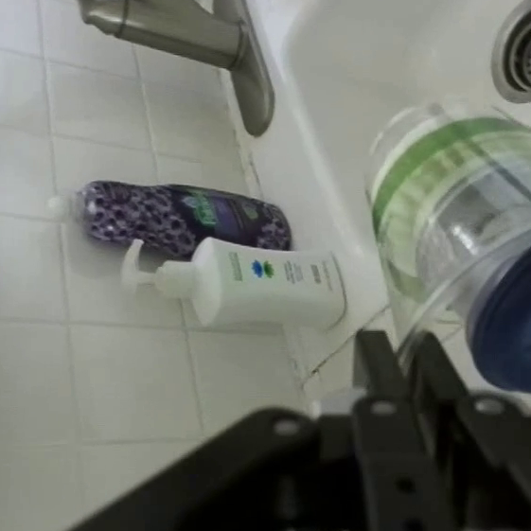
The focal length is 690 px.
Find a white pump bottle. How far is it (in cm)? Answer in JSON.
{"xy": [273, 281], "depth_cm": 61.6}
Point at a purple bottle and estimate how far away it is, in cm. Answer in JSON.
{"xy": [182, 217], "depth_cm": 68.2}
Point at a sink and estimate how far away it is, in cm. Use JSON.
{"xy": [343, 63], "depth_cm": 82.6}
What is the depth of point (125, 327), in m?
0.64
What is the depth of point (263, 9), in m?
0.84
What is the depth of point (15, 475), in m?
0.52
